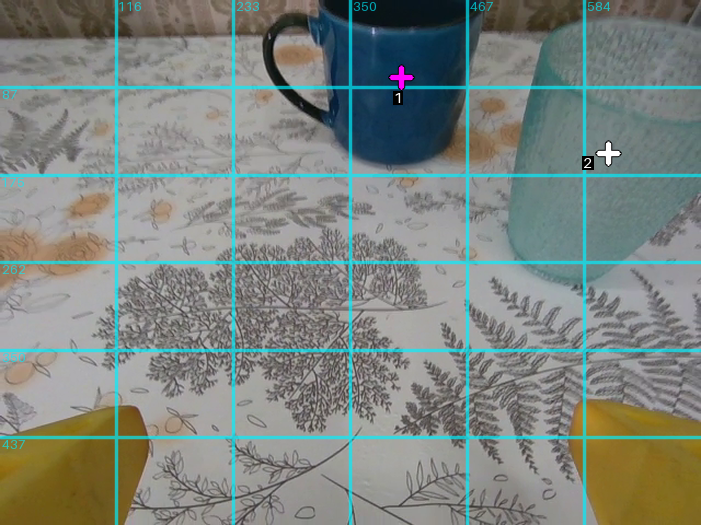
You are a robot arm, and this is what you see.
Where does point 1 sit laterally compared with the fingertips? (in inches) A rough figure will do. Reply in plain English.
Should be 1 inch right.
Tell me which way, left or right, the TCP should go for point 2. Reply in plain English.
Right, as far as I can tell.
